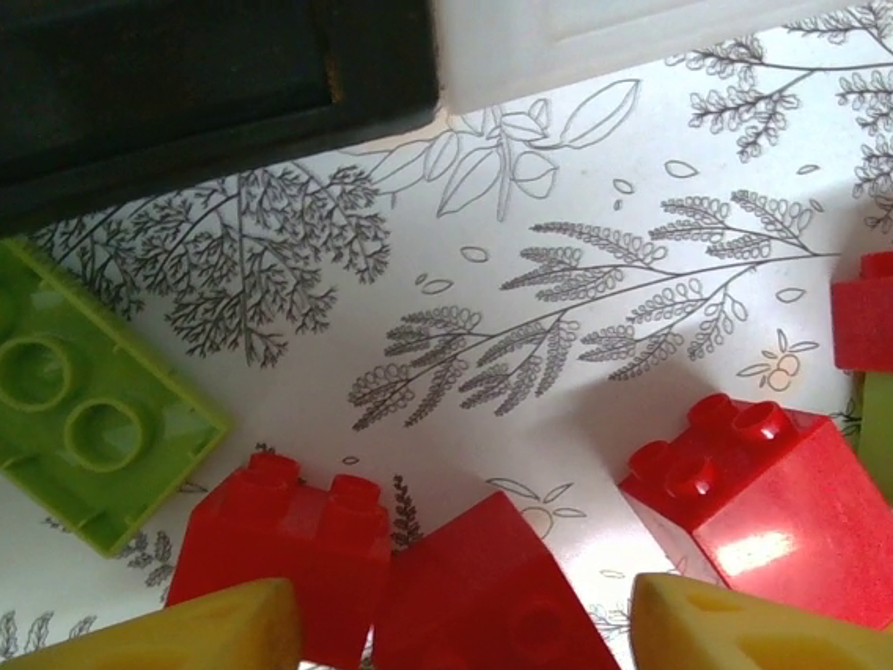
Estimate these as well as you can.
From the camera's view, which of right or left makes the statement 'the red lego at column 494, row 659 lies to the ___ of the long green brick at column 57, row 393' true? right
If the arm slides the long green brick at column 57, row 393 to the right in the image, does that move it toward or away from the red lego at column 494, row 659? toward
Tearing strips off a print of this image starting at its bottom, which of the long green brick at column 57, row 393 or the red lego at column 494, row 659 is torn away first? the red lego
